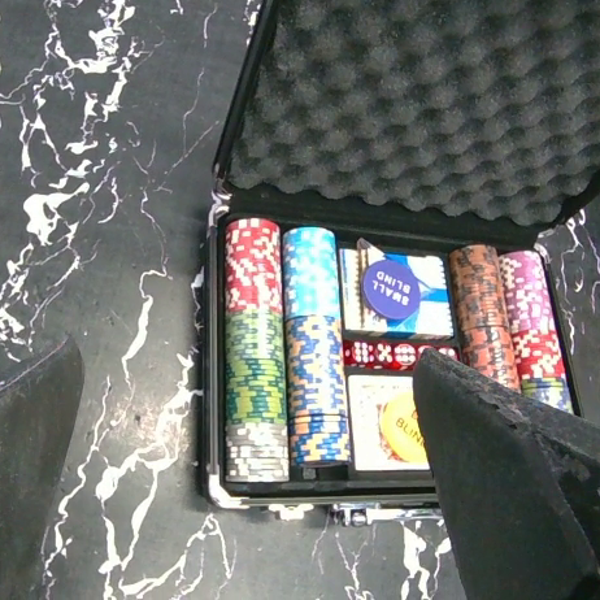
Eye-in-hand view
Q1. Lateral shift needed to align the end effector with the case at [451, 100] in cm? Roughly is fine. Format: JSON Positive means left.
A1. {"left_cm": -13}

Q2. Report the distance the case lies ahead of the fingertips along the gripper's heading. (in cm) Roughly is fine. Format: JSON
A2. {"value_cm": 24}

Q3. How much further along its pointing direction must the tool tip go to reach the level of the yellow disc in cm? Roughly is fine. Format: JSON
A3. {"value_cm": 9}

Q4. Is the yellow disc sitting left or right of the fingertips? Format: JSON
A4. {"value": "right"}

